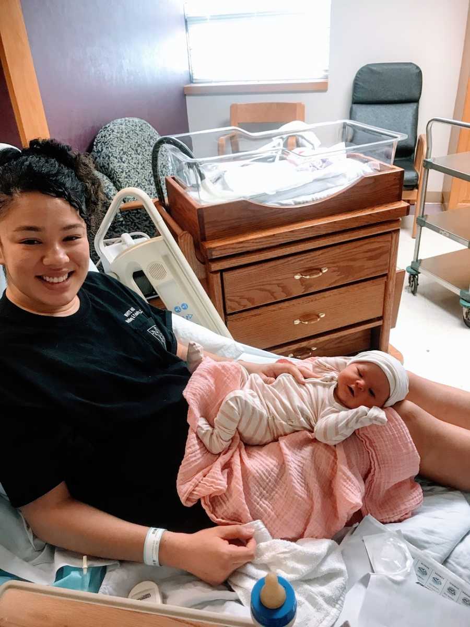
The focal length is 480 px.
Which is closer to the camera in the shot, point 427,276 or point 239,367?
point 239,367

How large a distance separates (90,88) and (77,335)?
78.2 inches

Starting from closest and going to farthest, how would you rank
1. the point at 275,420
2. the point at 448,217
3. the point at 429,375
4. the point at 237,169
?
the point at 275,420
the point at 237,169
the point at 429,375
the point at 448,217

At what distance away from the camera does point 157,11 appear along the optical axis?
127 inches

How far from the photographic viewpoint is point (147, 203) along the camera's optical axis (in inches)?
57.1

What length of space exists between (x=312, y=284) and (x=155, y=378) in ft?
3.19

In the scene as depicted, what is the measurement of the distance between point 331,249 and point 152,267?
26.9 inches

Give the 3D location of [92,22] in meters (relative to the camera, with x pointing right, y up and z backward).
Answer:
(-0.73, 1.49, -2.46)

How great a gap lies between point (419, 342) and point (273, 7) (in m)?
2.84

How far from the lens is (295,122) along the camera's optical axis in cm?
220

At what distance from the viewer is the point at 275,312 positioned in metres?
1.85

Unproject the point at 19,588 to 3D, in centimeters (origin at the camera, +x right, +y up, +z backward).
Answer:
(-25, -32, -56)

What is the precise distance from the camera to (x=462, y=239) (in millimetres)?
2441

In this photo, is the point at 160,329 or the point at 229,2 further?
the point at 229,2

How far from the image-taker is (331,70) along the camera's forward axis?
12.3ft

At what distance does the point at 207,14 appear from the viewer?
3.74 meters

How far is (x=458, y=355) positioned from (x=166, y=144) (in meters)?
1.66

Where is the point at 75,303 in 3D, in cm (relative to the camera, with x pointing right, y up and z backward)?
(-34, 2, -101)

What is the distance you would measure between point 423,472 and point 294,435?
0.29 m

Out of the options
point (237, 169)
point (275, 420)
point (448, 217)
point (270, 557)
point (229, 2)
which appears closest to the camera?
point (270, 557)

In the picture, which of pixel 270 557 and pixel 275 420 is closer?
pixel 270 557

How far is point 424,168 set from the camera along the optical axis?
2592mm

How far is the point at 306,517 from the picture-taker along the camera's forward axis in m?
0.92
